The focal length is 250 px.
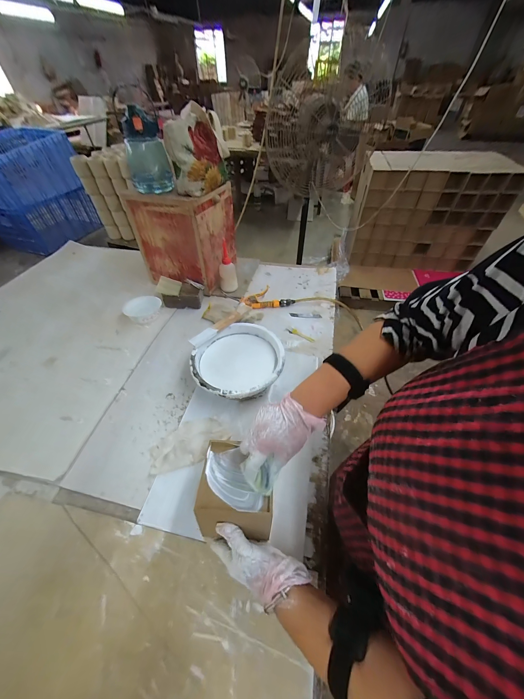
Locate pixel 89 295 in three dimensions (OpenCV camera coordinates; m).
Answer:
(-0.630, -0.196, 0.919)

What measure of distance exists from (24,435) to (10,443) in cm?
2.8

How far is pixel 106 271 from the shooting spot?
1.009 m

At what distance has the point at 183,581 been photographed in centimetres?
40.1

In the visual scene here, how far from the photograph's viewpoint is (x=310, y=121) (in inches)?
40.07

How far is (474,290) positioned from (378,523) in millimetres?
240

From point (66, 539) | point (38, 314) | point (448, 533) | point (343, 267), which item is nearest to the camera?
point (448, 533)

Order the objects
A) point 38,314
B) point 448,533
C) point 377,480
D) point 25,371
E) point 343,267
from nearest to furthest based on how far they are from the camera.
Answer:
point 448,533 < point 377,480 < point 25,371 < point 38,314 < point 343,267

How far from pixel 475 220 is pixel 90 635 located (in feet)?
8.091

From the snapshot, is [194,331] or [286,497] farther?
[194,331]

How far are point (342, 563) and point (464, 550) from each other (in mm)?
340

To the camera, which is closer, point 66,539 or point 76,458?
point 66,539

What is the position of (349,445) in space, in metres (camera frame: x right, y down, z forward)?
(0.423, 0.468, 1.220)

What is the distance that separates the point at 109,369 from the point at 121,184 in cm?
224.6

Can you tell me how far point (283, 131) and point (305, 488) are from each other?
1390mm

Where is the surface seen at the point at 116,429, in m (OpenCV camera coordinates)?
(-0.328, 0.180, 0.566)

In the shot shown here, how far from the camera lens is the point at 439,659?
16.6 cm

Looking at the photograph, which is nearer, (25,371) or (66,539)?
(66,539)

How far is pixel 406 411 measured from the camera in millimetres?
246

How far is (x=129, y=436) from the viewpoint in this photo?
0.560 meters

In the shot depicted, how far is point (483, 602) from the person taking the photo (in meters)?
0.152

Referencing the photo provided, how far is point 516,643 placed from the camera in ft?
0.449

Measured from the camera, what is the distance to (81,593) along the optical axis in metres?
0.394
